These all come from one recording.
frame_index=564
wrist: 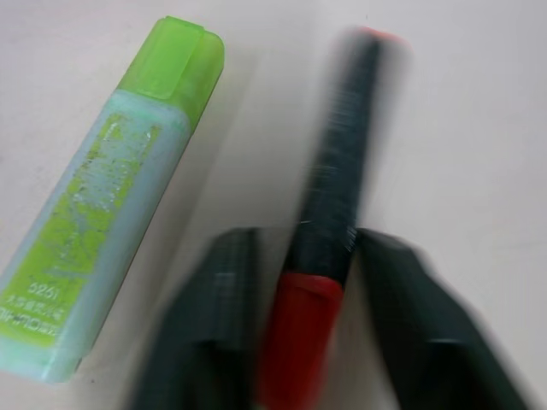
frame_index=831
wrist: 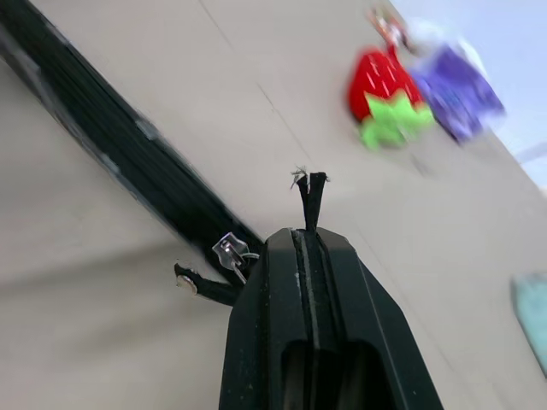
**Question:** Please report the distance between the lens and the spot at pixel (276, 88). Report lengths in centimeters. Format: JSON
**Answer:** {"answer_cm": 32.9}

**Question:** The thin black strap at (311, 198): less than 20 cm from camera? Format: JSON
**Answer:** {"answer": true}

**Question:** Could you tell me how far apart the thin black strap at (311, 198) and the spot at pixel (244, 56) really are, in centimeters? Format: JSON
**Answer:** {"answer_cm": 27.4}

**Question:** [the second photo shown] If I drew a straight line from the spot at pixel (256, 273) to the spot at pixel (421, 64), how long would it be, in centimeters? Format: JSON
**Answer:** {"answer_cm": 49.7}

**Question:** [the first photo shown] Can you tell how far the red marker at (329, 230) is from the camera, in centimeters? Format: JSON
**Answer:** {"answer_cm": 8.9}

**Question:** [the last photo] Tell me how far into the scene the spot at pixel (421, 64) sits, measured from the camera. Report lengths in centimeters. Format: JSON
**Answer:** {"answer_cm": 46.8}

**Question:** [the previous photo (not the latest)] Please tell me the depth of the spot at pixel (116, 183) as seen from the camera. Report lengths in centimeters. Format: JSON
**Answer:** {"answer_cm": 8.9}

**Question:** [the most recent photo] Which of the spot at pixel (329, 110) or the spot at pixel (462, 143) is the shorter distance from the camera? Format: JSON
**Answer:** {"answer": "spot at pixel (329, 110)"}

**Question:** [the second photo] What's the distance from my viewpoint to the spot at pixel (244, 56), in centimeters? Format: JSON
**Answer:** {"answer_cm": 32.7}

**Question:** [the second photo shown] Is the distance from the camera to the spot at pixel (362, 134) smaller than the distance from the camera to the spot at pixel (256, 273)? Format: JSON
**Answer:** {"answer": false}

